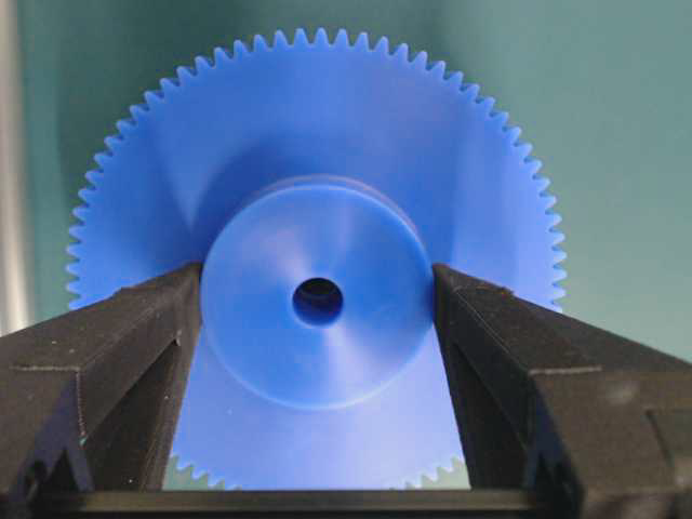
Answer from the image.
Q: The spot at pixel (687, 123) and the spot at pixel (70, 378): which is further from the camera?
A: The spot at pixel (687, 123)
Q: closer to camera: the spot at pixel (610, 437) or the spot at pixel (488, 183)?
A: The spot at pixel (610, 437)
Q: How far does the camera sit from the spot at pixel (48, 163), in cm?
A: 19.2 cm
Q: How far is it from the spot at pixel (48, 163) over to the spot at pixel (488, 183), in cm?
A: 12.0 cm
Q: Guess how far the spot at pixel (477, 473) is from the lens. [cm]
A: 12.9 cm
Q: What's the distance to the spot at pixel (38, 215) from the camera position, in cm?
A: 19.4 cm
